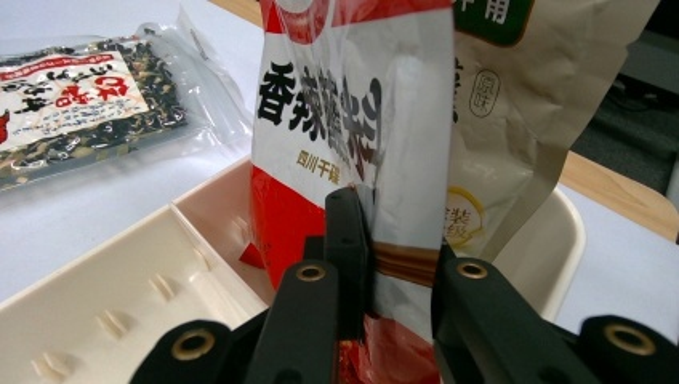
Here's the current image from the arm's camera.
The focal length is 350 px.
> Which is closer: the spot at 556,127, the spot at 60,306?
Going with the spot at 556,127.
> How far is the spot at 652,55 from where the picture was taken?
The camera is 1209 mm from the spot at 652,55.
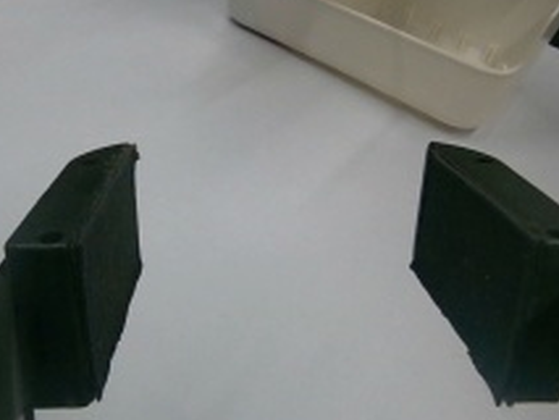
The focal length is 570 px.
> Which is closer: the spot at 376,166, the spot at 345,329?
Going with the spot at 345,329.
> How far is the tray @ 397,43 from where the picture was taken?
The camera is 370 mm from the tray @ 397,43.
